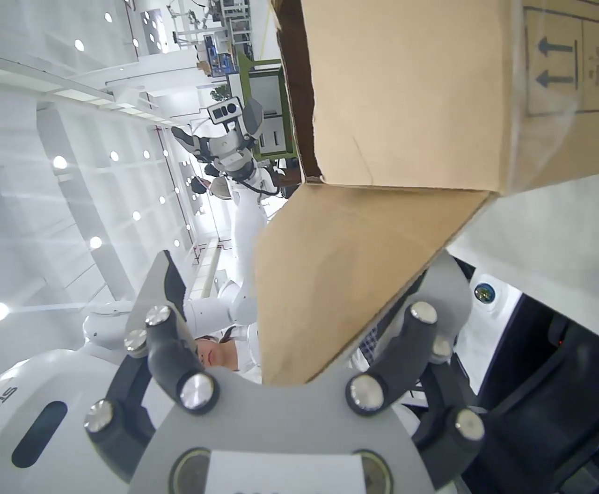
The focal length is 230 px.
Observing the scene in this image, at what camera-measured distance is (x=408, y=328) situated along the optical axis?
6.7 cm

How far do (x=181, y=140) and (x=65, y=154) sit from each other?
17.624 feet

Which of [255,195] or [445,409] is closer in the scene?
[445,409]

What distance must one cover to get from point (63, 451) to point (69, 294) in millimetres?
5178

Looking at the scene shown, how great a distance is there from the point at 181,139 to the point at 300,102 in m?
0.23

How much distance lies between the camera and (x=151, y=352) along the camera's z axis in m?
0.07

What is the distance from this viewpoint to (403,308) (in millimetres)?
75

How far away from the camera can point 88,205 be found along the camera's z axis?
4219mm

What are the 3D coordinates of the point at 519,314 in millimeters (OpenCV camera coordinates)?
(493, 159, 431)

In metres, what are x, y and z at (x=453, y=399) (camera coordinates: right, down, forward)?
(0.052, 0.051, 0.065)

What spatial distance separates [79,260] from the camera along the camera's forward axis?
4.01 metres

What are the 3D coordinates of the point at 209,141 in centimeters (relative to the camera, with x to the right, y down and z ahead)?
(-14.2, -17.5, 39.7)

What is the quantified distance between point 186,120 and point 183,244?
12.159 feet

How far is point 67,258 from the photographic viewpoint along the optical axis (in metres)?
3.80

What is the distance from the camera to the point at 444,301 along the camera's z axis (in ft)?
0.24

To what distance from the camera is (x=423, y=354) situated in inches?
2.48

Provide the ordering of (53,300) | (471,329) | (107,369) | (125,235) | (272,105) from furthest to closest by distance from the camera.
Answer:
(125,235) → (53,300) → (272,105) → (471,329) → (107,369)

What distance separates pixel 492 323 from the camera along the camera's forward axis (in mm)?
476

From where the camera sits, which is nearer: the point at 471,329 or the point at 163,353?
the point at 163,353

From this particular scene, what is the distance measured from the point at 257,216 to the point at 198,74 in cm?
660.9

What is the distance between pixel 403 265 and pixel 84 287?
5.66 meters

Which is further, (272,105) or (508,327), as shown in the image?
(272,105)

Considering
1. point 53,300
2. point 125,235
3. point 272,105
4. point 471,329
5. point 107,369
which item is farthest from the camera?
point 125,235
